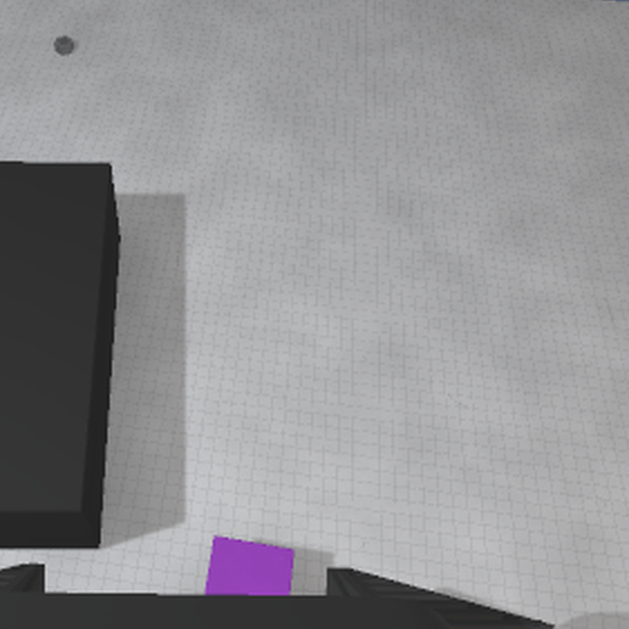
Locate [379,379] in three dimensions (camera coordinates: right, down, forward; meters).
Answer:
(0.041, 0.047, 0.445)

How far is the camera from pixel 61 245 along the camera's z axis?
1.220 ft

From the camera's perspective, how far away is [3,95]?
1.813 ft

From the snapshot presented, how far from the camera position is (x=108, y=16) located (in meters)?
0.640

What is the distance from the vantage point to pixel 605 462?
438 mm

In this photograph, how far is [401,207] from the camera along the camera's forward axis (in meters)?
0.545

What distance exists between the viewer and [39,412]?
30.5cm

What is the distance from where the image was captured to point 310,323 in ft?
1.517

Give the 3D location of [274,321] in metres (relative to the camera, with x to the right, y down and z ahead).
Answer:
(-0.032, 0.007, 0.458)

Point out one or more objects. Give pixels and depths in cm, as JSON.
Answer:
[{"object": "box", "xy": [12, 365], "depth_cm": 31.8}, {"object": "nut", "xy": [63, 45], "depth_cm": 59.0}]

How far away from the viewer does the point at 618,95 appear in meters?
0.672
